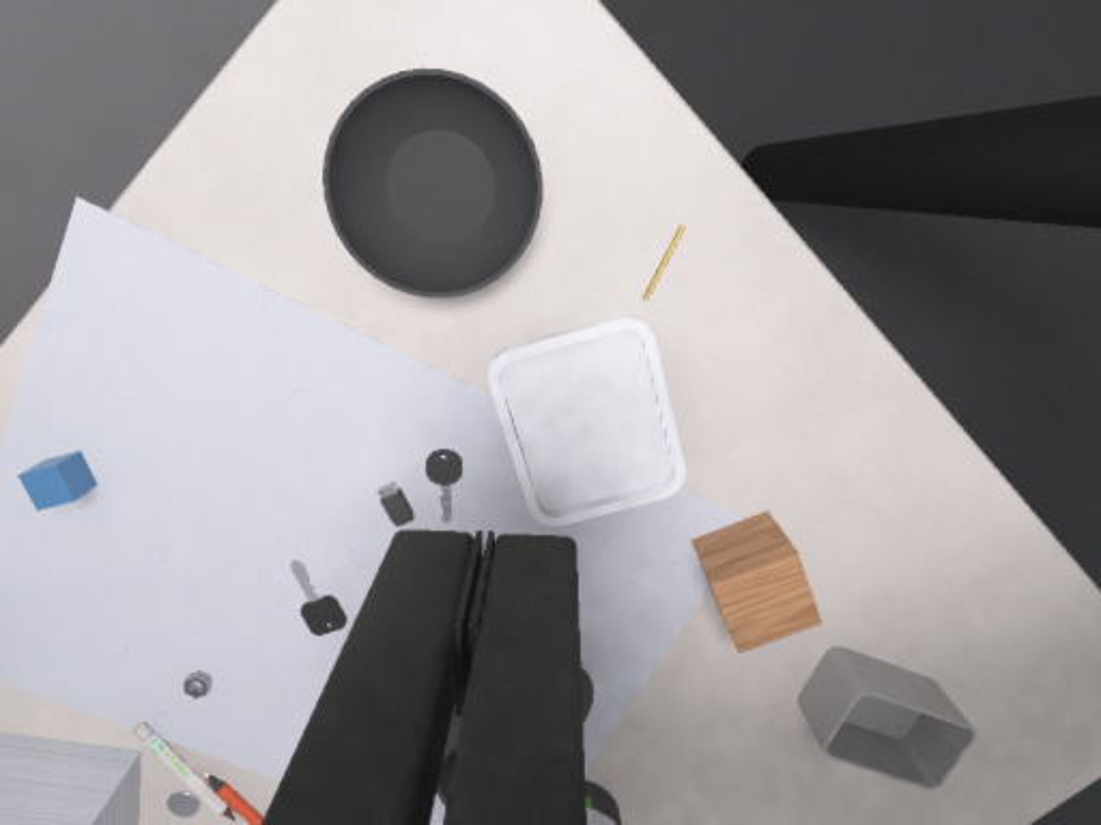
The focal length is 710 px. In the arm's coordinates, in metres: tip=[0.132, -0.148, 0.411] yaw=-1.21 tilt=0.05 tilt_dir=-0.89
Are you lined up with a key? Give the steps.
Key: at (444, 475)
Spot straight below the gripper: (515, 283)
Error right in the picture ≈ -0.044 m
Error up in the picture ≈ -0.127 m
Picture right, in the arm's axes = (cos(yaw), sin(yaw)) = (cos(-1.21), sin(-1.21)) = (0.353, -0.936)
Picture up, in the arm's axes = (-sin(yaw), cos(yaw)) = (0.936, 0.353)
Move = error right × picture right + error up × picture up = -0.044 × (0.353, -0.936) + (-0.127) × (0.936, 0.353) = (-0.134, -0.004) m
New position = tip + move = (0.132, -0.148) + (-0.134, -0.004) = (-0.002, -0.152) m
Distance to move = √((-0.134)² + (-0.004)²) = 0.134 m
Lined up (within 0.02 m)? 0.134 ≥ 0.02, so no
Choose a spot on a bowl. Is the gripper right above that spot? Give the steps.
Bowl: at (433, 183)
Spot straight below the gripper: (515, 283)
Error right in the picture ≈ -0.048 m
Error up in the picture ≈ 0.057 m
Picture right, in the arm's axes = (cos(yaw), sin(yaw)) = (cos(-1.21), sin(-1.21)) = (0.353, -0.936)
Picture up, in the arm's axes = (-sin(yaw), cos(yaw)) = (0.936, 0.353)
Move = error right × picture right + error up × picture up = -0.048 × (0.353, -0.936) + 0.057 × (0.936, 0.353) = (0.036, 0.065) m
New position = tip + move = (0.132, -0.148) + (0.036, 0.065) = (0.168, -0.083) m
Distance to move = √(0.036² + 0.065²) = 0.074 m
Lined up (within 0.02 m)? 0.074 ≥ 0.02, so no
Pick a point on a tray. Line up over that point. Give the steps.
Tray: at (588, 420)
Spot straight below the gripper: (515, 283)
Error right in the picture ≈ 0.049 m
Error up in the picture ≈ -0.086 m
Picture right, in the arm's axes = (cos(yaw), sin(yaw)) = (cos(-1.21), sin(-1.21)) = (0.353, -0.936)
Picture up, in the arm's axes = (-sin(yaw), cos(yaw)) = (0.936, 0.353)
Move = error right × picture right + error up × picture up = 0.049 × (0.353, -0.936) + (-0.086) × (0.936, 0.353) = (-0.063, -0.076) m
New position = tip + move = (0.132, -0.148) + (-0.063, -0.076) = (0.069, -0.224) m
Distance to move = √((-0.063)² + (-0.076)²) = 0.099 m
Lined up before moving (within 0.02 m)? 0.099 ≥ 0.02, so no
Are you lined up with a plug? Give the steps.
Plug: at (396, 503)
Spot straight below the gripper: (515, 283)
Error right in the picture ≈ -0.074 m
Error up in the picture ≈ -0.145 m
Picture right, in the arm's axes = (cos(yaw), sin(yaw)) = (cos(-1.21), sin(-1.21)) = (0.353, -0.936)
Picture up, in the arm's axes = (-sin(yaw), cos(yaw)) = (0.936, 0.353)
Move = error right × picture right + error up × picture up = -0.074 × (0.353, -0.936) + (-0.145) × (0.936, 0.353) = (-0.162, 0.018) m
New position = tip + move = (0.132, -0.148) + (-0.162, 0.018) = (-0.030, -0.130) m
Distance to move = √((-0.162)² + 0.018²) = 0.163 m
Lined up (within 0.02 m)? 0.163 ≥ 0.02, so no
